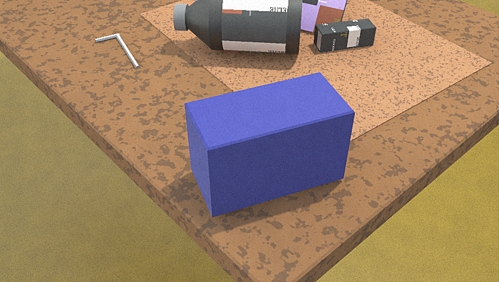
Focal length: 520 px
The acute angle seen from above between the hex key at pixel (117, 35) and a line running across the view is 63 deg.
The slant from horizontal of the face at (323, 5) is 56 deg.
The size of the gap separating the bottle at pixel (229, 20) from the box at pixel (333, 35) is 0.7in.
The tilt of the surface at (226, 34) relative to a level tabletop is 89 deg.
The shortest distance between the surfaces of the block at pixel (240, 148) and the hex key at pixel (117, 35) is 7.0in.
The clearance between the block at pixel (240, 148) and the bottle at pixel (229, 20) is 4.8in.
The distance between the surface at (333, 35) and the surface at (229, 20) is 4.8in.
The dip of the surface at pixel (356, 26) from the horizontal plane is 2 deg.
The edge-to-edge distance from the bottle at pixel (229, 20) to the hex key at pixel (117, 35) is 2.2in.
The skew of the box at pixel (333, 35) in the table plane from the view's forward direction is 76 deg.
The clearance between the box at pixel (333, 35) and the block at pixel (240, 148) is 5.9in.
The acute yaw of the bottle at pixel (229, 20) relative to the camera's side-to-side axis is 5 deg.
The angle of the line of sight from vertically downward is 48 deg.
